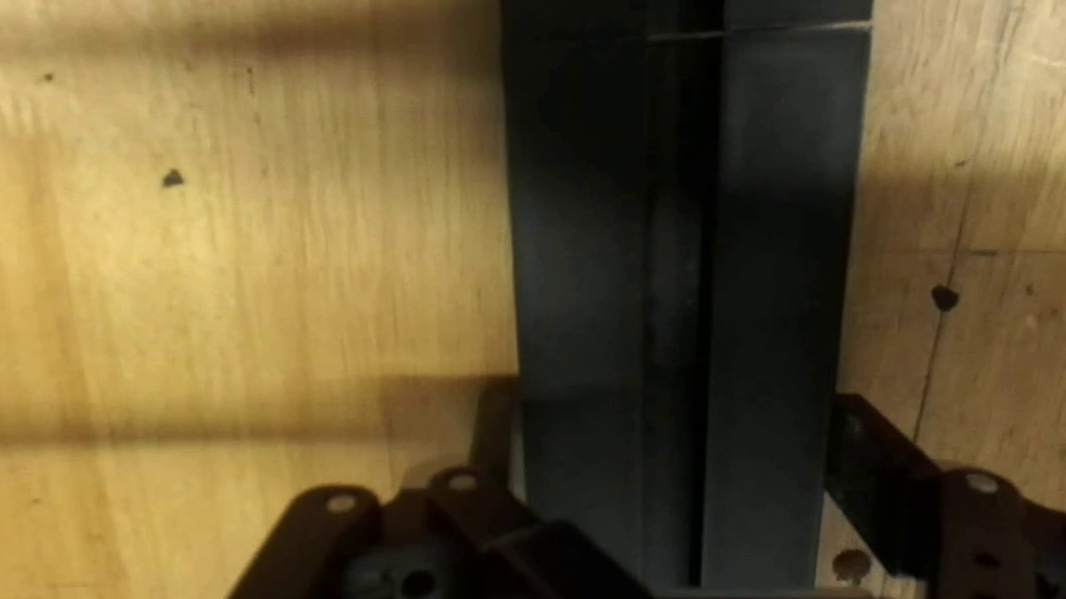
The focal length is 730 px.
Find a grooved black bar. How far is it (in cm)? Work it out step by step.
Pixel: (793, 69)
Edge pixels: (711, 304), (840, 312)
Apparent size = √((840 − 711)² + (312 − 304)²) = 129 px
Actual size ≈ 2.4 cm
Depth = focal length × actual size ÷ apparent size = 730 × 2.4 ÷ 129 = 13.6 cm
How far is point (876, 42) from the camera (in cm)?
14.0
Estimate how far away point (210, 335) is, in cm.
16.0
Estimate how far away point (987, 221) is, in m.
0.15
